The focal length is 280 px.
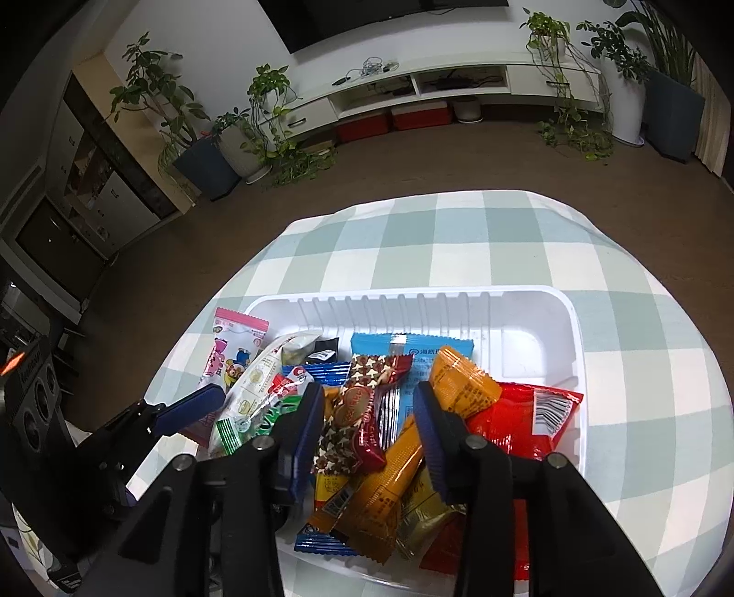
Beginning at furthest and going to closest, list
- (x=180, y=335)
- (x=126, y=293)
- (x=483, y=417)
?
(x=126, y=293), (x=180, y=335), (x=483, y=417)

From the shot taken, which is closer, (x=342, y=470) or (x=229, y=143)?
(x=342, y=470)

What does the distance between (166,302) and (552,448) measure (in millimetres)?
1922

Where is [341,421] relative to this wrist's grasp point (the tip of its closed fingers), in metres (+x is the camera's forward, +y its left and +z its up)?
(0.008, 0.015, -0.016)

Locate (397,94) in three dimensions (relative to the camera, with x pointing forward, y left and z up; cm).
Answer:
(125.3, -17.0, 130.4)

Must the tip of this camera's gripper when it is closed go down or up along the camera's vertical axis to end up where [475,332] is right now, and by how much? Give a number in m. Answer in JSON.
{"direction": "up", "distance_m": 0.026}

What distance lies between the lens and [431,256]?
24.1cm

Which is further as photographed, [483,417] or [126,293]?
[126,293]

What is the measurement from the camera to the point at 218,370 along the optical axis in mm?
195

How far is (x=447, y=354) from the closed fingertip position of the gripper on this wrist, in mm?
46

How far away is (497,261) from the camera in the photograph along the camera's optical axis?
214 mm

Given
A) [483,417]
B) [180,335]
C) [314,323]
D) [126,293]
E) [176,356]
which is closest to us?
[483,417]

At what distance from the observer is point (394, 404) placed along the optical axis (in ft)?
0.481

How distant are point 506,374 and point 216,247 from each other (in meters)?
1.730

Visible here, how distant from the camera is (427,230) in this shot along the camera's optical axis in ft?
0.853

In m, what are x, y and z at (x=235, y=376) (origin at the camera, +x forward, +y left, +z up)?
(0.200, 0.104, -0.045)

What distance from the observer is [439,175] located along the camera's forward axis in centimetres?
108.5

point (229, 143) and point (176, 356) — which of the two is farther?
point (229, 143)

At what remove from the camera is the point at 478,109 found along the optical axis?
3.908ft

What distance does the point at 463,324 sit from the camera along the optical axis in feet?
0.646

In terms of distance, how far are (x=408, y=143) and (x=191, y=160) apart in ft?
5.187

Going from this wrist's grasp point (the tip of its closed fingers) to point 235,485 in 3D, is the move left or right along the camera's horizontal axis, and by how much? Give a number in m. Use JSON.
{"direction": "left", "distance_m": 0.033}

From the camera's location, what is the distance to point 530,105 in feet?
3.653

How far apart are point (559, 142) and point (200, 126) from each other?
235.8cm

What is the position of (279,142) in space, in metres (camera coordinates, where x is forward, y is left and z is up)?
(1.466, 0.562, 1.113)

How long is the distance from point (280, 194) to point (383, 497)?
5.576 ft

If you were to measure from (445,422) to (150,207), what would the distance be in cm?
341.4
